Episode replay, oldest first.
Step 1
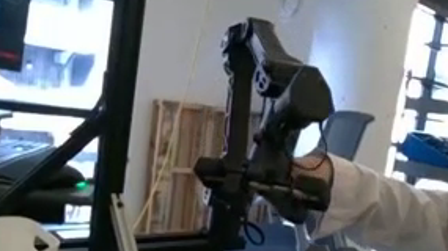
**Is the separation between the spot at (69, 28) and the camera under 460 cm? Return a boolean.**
true

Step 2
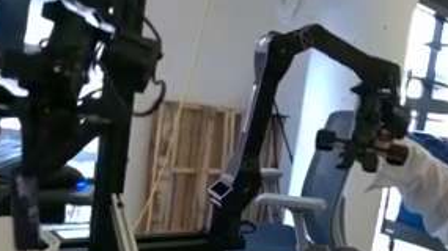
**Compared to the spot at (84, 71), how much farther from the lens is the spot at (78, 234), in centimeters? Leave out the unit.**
20

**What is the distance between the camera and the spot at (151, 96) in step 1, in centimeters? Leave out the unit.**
353

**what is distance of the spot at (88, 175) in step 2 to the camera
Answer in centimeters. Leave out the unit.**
98

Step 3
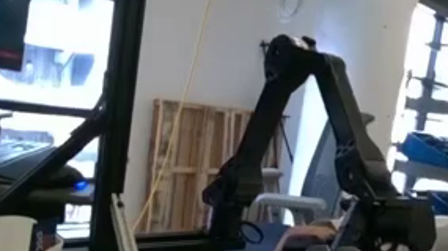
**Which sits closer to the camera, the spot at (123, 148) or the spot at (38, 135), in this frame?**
spot at (123, 148)

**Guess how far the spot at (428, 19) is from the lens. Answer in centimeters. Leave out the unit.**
399

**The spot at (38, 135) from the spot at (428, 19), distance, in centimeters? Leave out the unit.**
301

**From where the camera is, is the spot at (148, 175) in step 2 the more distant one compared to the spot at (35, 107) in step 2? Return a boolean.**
true

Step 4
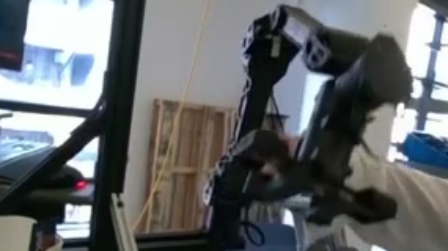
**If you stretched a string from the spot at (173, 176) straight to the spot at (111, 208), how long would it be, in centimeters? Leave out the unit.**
282

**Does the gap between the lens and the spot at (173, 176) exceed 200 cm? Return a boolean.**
true

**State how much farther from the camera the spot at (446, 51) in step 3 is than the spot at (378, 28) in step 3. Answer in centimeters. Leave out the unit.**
86

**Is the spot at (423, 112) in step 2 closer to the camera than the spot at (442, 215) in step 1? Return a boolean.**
false

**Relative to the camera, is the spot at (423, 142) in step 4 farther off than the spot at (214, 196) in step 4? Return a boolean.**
true

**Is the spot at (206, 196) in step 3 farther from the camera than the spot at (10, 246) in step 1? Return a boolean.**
true

